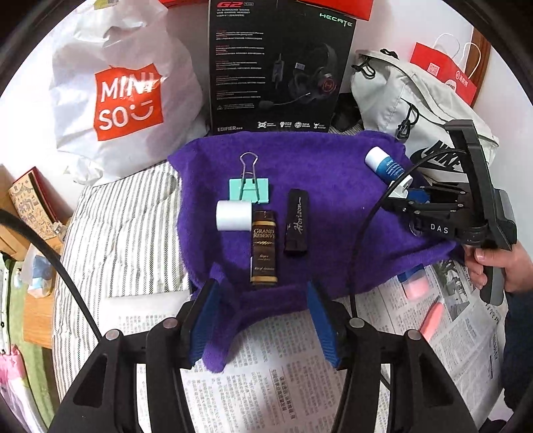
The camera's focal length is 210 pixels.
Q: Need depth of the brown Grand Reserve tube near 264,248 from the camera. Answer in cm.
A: Around 17.8cm.
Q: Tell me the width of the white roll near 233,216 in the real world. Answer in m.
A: Best guess: 0.032m.
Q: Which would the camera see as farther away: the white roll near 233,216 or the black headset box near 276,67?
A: I think the black headset box.
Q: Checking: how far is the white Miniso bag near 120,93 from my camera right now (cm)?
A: It's 13.6cm away.
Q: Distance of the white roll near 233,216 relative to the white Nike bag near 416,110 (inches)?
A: About 13.2in.
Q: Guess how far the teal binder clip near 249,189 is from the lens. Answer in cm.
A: About 21.1cm from the camera.
